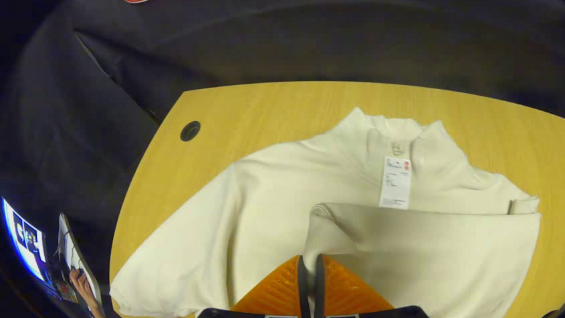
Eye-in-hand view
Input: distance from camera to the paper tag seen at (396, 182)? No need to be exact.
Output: 25 centimetres
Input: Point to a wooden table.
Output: (257, 109)
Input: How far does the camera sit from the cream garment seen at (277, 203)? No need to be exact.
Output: 28 centimetres
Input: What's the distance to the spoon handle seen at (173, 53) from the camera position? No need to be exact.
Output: not in view
